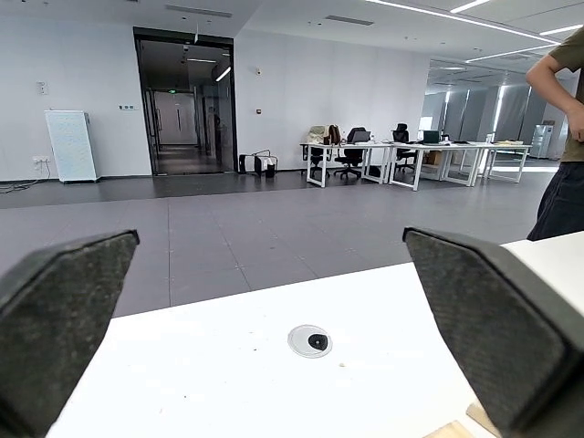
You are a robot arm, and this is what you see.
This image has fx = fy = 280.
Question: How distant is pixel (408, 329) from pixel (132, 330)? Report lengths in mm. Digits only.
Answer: 409

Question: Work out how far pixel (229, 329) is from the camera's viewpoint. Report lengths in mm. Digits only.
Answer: 408

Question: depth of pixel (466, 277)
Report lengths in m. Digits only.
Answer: 0.066

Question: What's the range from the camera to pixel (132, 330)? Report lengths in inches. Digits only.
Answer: 15.8

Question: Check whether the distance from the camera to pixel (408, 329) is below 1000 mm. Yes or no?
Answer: yes

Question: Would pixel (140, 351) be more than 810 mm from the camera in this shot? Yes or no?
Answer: no

